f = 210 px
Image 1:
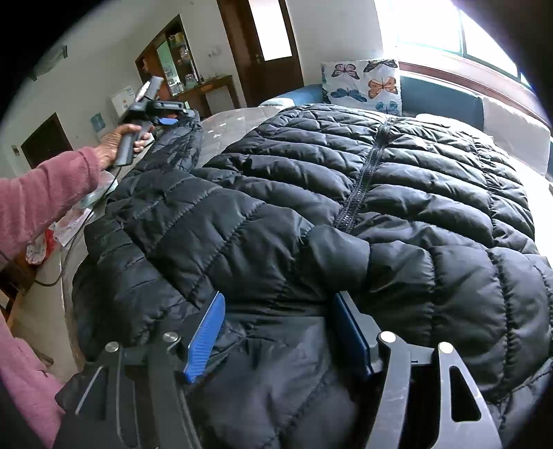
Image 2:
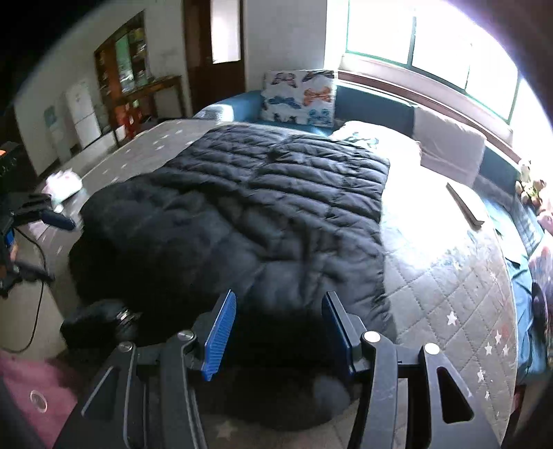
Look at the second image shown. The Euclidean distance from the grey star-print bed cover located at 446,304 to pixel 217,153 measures 0.43 meters.
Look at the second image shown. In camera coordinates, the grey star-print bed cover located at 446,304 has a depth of 0.20 meters.
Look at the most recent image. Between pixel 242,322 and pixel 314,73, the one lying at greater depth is pixel 314,73.
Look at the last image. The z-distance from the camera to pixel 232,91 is 1.82 meters.
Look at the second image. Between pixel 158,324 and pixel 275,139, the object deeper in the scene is pixel 275,139.
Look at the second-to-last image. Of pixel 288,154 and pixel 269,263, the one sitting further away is pixel 288,154.
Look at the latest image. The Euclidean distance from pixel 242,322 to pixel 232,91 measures 2.36 meters.
